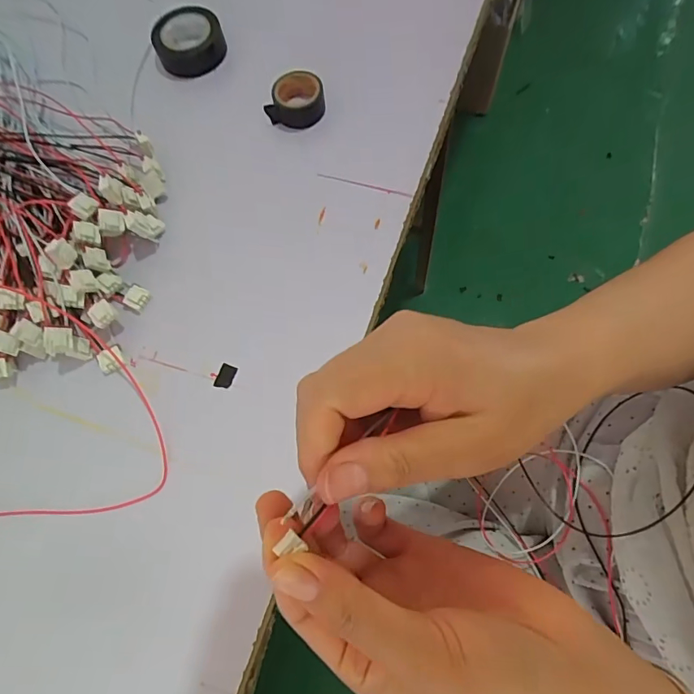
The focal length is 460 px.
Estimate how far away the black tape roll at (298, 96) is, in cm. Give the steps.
Edge pixels: (263, 107), (325, 107)
Physical size: about 5.1 cm
Apparent size = 325 - 263 = 62 px
Depth = focal length * physical size / apparent size = 460 * 5.1 / 62 = 37.8 cm
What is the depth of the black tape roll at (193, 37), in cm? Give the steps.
Edge pixels: (151, 42), (226, 42)
Physical size: about 6.7 cm
Apparent size = 226 - 151 = 75 px
Depth = focal length * physical size / apparent size = 460 * 6.7 / 75 = 41.1 cm
